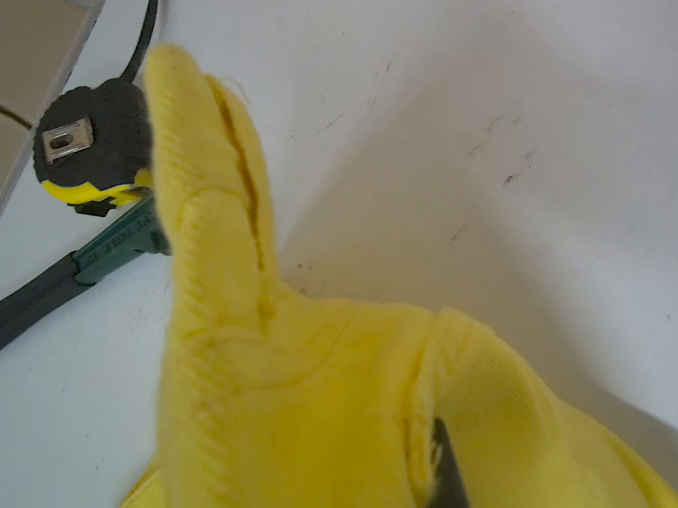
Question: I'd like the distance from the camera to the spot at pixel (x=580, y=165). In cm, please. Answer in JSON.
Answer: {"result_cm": 18.7}

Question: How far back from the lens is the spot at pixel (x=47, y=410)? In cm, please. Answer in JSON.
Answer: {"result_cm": 30.0}

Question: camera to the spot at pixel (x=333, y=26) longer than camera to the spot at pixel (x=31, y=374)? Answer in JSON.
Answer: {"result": false}

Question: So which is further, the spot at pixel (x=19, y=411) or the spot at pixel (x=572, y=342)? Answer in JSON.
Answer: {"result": "spot at pixel (x=19, y=411)"}

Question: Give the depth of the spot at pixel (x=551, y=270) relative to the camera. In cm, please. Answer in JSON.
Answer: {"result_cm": 19.0}

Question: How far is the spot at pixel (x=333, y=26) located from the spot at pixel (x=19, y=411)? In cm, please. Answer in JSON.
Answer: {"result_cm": 30.8}

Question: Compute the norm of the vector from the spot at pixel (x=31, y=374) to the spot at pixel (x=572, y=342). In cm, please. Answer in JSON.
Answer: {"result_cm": 33.5}

